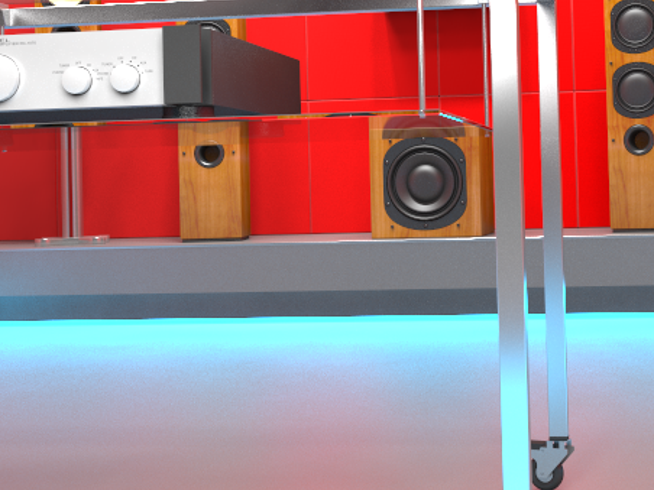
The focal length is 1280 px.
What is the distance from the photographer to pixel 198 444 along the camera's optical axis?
7.07 ft

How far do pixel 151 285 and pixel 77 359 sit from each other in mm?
819

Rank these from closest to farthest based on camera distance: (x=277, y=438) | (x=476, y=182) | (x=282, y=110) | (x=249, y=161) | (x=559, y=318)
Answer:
(x=282, y=110) < (x=559, y=318) < (x=277, y=438) < (x=476, y=182) < (x=249, y=161)

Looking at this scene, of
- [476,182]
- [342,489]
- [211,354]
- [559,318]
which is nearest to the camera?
[559,318]

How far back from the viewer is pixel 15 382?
2993 mm

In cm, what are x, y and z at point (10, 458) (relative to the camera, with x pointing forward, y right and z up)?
(211, -49, -33)

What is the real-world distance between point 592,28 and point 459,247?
1162 mm

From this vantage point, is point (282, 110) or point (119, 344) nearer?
point (282, 110)

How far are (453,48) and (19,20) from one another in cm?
301

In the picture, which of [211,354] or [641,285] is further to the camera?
[641,285]

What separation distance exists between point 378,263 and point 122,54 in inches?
107

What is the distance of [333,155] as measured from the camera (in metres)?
4.82

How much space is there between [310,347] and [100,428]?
1.12 meters

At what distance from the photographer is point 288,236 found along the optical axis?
15.4ft

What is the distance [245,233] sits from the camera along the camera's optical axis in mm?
4444

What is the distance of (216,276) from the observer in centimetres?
412

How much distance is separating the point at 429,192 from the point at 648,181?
0.71 meters

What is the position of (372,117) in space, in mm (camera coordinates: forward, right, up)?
(1220, 43, 121)

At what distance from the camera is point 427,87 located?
15.5 ft

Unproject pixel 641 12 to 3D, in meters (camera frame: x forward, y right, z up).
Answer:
(4.00, 1.00, 0.74)

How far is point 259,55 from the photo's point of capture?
1450 mm

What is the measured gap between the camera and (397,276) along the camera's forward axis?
3973 mm

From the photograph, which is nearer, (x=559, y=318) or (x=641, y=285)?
(x=559, y=318)
